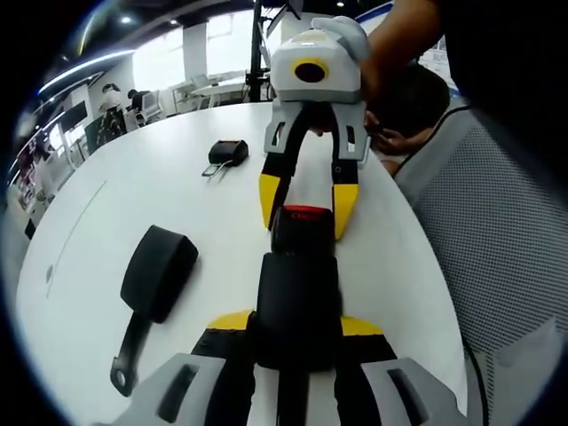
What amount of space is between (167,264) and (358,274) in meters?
0.148

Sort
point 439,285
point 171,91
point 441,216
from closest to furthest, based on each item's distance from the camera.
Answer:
point 439,285, point 441,216, point 171,91

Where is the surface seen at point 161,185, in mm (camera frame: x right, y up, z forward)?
(-193, 62, 219)

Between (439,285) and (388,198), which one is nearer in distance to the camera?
(439,285)

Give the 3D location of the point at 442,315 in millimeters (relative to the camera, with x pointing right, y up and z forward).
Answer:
(131, -77, 113)

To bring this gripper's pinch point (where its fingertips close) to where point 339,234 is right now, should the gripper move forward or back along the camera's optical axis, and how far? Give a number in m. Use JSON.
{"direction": "forward", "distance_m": 0.041}

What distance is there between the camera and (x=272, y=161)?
16.3 cm

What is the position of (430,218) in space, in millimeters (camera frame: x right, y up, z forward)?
(178, 12, 197)

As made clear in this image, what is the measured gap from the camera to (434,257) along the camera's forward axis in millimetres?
153

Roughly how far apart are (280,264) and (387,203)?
0.519ft

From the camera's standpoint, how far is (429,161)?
0.203 metres

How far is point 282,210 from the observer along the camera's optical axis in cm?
14.9

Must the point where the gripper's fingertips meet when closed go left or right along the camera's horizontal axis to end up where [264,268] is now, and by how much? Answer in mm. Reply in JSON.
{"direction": "left", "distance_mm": 22}

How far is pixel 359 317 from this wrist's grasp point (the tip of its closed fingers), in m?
0.045

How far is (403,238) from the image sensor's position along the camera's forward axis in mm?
169

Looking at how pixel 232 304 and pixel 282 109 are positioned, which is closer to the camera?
pixel 232 304

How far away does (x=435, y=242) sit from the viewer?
186mm

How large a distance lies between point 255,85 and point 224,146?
0.728m

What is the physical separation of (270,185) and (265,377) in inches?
5.97

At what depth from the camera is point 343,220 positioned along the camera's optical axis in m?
0.152

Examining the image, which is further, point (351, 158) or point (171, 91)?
point (171, 91)

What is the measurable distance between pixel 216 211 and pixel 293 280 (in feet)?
0.401

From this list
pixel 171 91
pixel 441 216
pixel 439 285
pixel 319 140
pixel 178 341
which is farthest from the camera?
pixel 171 91

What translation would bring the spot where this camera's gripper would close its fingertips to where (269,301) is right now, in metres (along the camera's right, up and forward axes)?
(-0.017, 0.018, -0.017)

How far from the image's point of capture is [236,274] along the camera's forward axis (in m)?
0.140

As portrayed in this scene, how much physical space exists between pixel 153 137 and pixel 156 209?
0.384 meters

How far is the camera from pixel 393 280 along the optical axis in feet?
0.456
